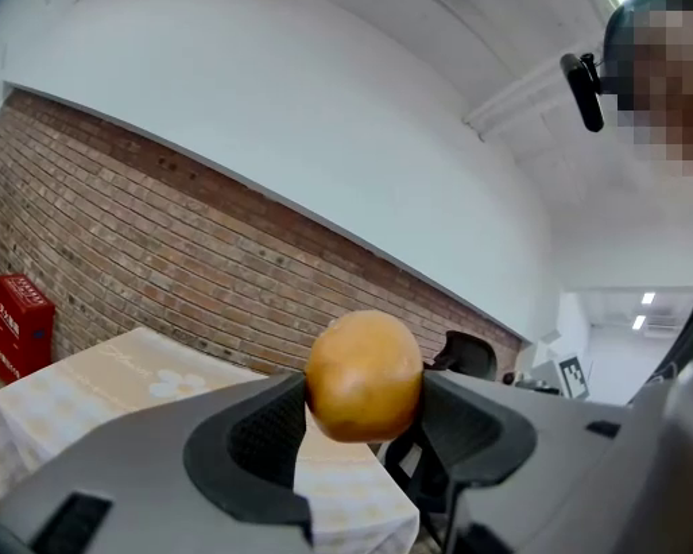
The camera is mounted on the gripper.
From where the camera stands, is point x=344, y=406 or point x=405, y=97 closer?
A) point x=405, y=97 B) point x=344, y=406
Answer:
B) point x=344, y=406
At what distance from the camera does point x=360, y=376 appear?
A) 10 centimeters B) 5 centimeters
Answer:
A) 10 centimeters
Which one is farther, camera-wise: point x=332, y=282 or point x=517, y=281?
A) point x=517, y=281 B) point x=332, y=282
Answer:
A) point x=517, y=281
